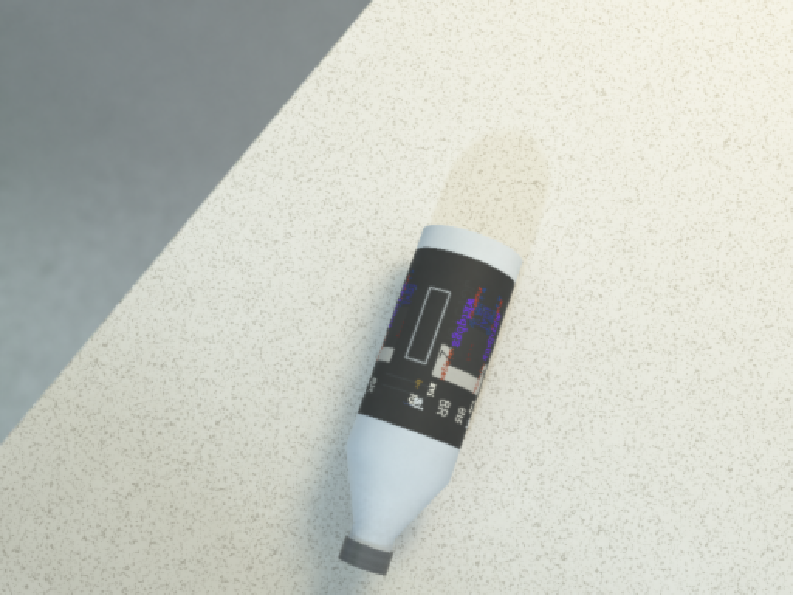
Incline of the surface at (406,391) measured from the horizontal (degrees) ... 16
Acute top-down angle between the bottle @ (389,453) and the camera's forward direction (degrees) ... 19
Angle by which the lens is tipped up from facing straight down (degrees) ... 11
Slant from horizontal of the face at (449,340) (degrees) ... 9
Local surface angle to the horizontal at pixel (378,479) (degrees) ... 30
